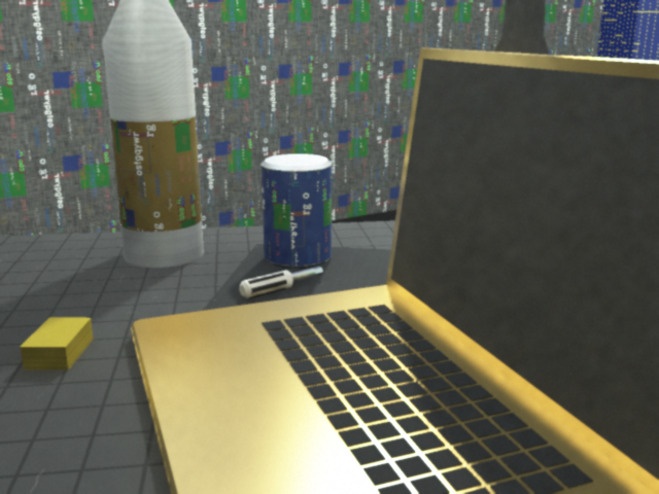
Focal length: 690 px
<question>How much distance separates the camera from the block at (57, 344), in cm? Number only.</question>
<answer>51.8</answer>
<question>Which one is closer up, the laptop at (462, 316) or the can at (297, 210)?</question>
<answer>laptop</answer>
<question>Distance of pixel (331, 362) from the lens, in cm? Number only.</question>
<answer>49.9</answer>
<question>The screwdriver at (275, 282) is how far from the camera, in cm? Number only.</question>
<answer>65.7</answer>
